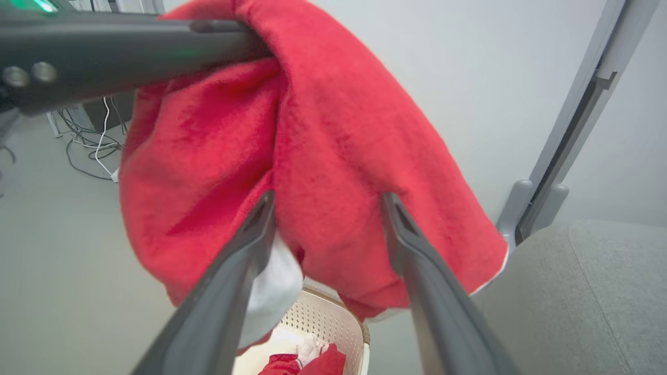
d_depth(pixel column 568, row 20, pixel column 560, row 352):
0.172 meters
depth order pixel column 137, row 76 vs pixel column 526, row 88 - farther:
pixel column 526, row 88
pixel column 445, row 297 distance from viewpoint:
0.061 meters
pixel column 286, row 354 depth from viewpoint:
0.479 meters
pixel column 137, row 76 distance from pixel column 445, row 297:
0.103 meters
